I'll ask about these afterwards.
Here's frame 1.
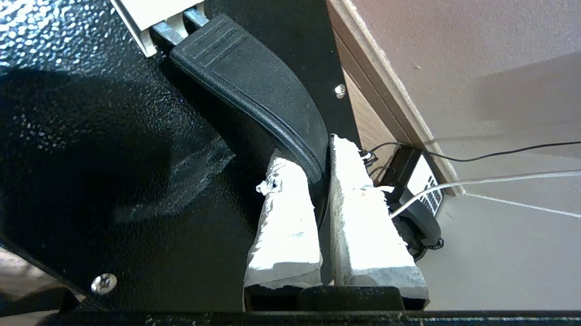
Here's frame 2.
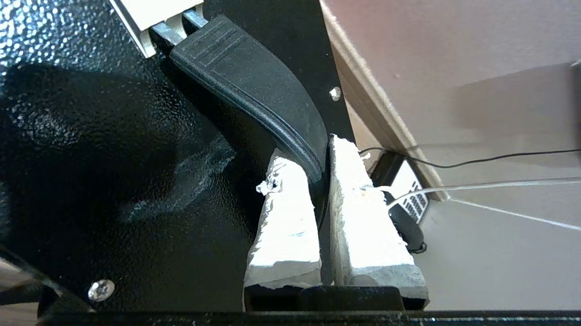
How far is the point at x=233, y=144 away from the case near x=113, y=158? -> 54 mm
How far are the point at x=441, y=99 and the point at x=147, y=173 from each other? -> 436 mm
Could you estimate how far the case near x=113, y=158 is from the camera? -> 116 mm
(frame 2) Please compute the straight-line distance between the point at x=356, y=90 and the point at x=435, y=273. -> 468 mm
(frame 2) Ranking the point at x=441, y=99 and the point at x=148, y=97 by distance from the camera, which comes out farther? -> The point at x=441, y=99
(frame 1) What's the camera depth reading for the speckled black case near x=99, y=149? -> 112 mm
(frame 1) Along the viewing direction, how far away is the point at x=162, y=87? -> 122 mm
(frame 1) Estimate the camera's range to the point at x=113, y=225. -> 121 mm
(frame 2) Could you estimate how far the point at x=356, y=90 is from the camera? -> 517 mm
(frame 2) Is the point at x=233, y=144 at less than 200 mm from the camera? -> Yes
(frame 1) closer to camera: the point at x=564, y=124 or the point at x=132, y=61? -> The point at x=132, y=61
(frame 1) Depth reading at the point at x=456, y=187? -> 670 mm
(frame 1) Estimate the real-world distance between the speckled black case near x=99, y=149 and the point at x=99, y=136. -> 5 mm
